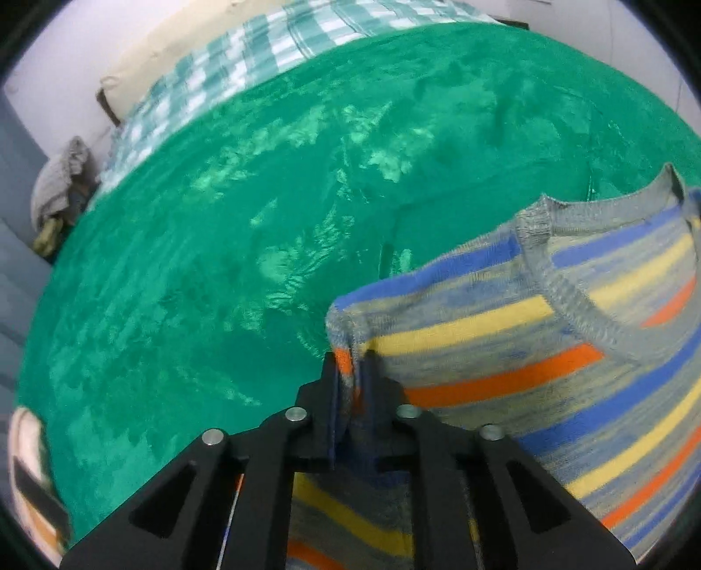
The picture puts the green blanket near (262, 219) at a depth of seven inches.
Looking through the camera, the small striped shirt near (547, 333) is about three inches away.
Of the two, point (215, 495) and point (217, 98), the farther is point (217, 98).
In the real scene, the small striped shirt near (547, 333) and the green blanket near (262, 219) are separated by seven inches, point to point.
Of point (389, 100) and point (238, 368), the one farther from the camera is point (389, 100).
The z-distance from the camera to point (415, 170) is six inches.
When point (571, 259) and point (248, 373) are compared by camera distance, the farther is point (248, 373).
